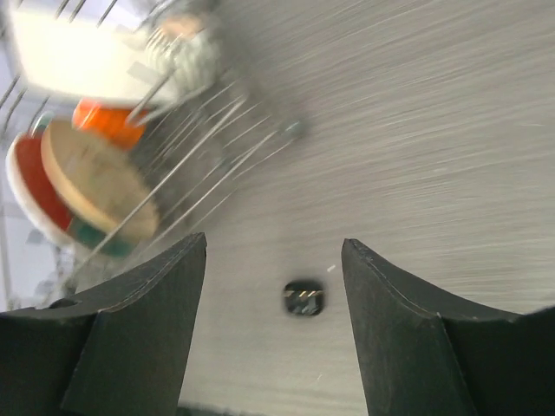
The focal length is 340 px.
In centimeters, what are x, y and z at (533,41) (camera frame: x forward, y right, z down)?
(35.6, 27.0, -17.6)

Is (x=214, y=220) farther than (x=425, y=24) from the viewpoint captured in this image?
Yes

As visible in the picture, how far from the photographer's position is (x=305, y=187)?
1.526 feet

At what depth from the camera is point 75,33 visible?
50.5cm

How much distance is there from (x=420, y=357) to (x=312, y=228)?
1.250 feet

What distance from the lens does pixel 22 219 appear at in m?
0.69

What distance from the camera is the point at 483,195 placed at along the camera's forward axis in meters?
0.36

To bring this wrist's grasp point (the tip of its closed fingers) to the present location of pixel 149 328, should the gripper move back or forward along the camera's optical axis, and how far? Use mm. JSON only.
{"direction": "back", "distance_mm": 62}

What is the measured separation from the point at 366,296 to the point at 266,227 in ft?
1.24

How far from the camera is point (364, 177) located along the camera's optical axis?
0.43 metres

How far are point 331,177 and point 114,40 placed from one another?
1.364 feet

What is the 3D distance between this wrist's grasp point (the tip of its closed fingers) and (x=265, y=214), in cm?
34.1

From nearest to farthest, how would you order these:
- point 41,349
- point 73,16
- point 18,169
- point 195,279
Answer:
point 41,349 < point 195,279 < point 18,169 < point 73,16

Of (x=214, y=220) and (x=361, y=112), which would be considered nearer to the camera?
(x=361, y=112)

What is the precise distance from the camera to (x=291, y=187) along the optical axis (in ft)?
1.56

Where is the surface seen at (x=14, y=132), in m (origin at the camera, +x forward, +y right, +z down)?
(0.694, -0.547, -0.156)

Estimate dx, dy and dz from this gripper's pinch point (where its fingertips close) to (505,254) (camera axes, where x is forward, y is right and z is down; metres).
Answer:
(0.192, 0.232, 0.030)

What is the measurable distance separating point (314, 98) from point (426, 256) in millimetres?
258

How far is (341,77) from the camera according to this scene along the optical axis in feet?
1.51

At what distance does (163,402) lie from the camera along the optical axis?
10.0cm

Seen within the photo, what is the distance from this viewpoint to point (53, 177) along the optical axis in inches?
15.06

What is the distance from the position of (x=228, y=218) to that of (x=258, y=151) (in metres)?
0.11

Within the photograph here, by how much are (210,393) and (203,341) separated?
2.84 inches

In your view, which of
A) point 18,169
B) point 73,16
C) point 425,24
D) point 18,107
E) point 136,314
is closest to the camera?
point 136,314

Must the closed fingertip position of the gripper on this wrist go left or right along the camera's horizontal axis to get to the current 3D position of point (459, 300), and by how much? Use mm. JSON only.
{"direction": "right", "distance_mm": 47}

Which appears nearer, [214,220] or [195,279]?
[195,279]

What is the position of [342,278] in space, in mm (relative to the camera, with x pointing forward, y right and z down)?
(422, 79, 88)
